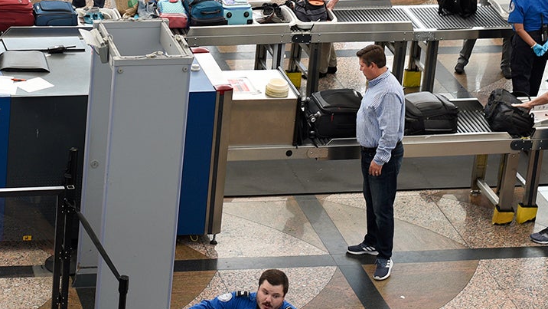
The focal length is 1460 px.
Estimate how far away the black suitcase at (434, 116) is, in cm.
976.6
